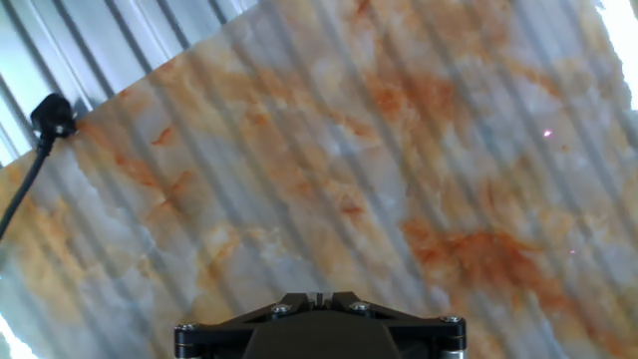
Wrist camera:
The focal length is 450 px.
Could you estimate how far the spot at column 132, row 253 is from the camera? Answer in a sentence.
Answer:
That's 41 cm.
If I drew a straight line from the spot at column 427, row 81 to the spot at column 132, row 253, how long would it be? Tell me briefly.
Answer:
About 31 cm, straight-line.
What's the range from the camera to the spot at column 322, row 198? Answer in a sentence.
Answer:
The spot at column 322, row 198 sits about 41 cm away.
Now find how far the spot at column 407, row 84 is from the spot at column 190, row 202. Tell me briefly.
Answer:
Around 22 cm.
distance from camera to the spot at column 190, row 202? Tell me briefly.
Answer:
About 41 cm.
